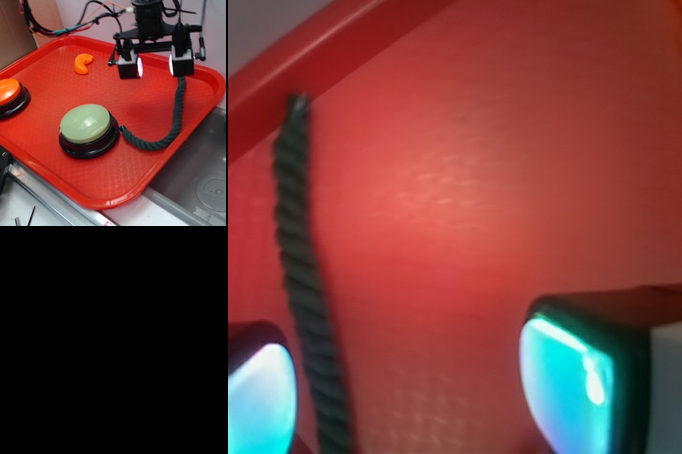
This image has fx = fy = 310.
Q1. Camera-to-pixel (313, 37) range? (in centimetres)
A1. 10.3 cm

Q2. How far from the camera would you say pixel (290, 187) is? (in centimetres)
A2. 11.0 cm

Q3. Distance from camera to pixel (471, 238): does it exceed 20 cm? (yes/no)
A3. no

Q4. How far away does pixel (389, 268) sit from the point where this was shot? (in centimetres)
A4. 11.4 cm

